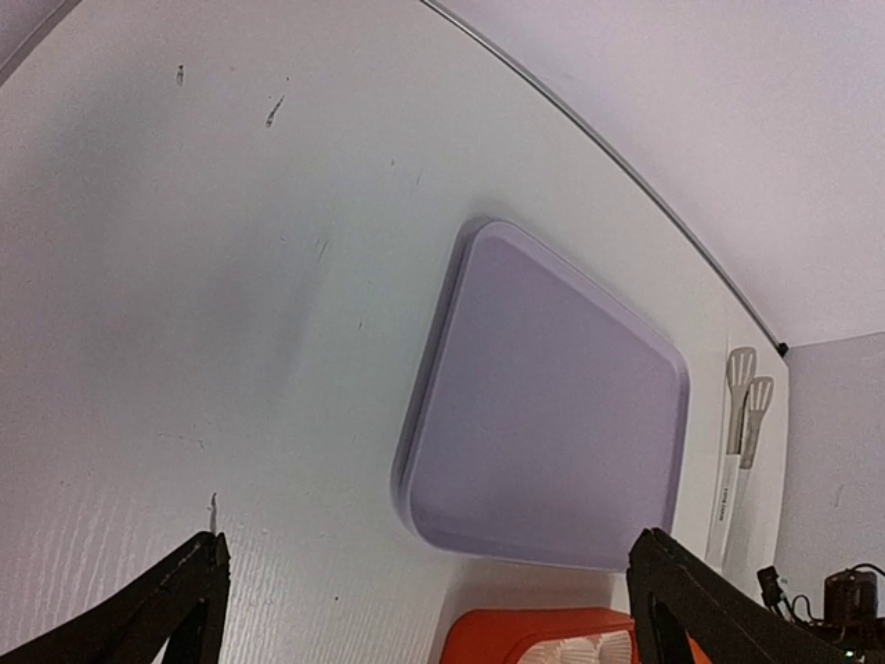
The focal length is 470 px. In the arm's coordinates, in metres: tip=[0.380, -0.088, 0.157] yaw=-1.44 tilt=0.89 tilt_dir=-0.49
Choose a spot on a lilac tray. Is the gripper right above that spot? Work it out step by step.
Lilac tray: pixel (542, 455)
Spot straight below the gripper: (250, 489)
Offset right in the image ~ 0.200 m
Offset up in the image ~ 0.015 m
Image right, in the arm's axes = (cos(yaw), sin(yaw)) = (cos(-1.44), sin(-1.44)) = (0.130, -0.991)
Image up, in the arm's axes = (-sin(yaw), cos(yaw)) = (0.991, 0.130)
Move = offset right * image right + offset up * image up = 0.200 * (0.130, -0.991) + 0.015 * (0.991, 0.130) = (0.041, -0.196) m
New position = tip + move = (0.380, -0.088) + (0.041, -0.196) = (0.421, -0.284) m
Distance to move = sqrt(0.041**2 + (-0.196)**2) = 0.200 m
Lined up (within 0.02 m)? 0.200 >= 0.02, so no
